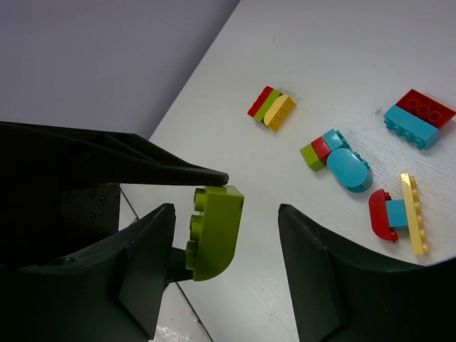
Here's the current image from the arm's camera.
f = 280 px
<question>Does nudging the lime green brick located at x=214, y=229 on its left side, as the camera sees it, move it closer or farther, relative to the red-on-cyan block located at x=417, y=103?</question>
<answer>closer</answer>
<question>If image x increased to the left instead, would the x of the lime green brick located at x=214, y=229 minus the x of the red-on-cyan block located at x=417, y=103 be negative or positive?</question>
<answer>positive</answer>
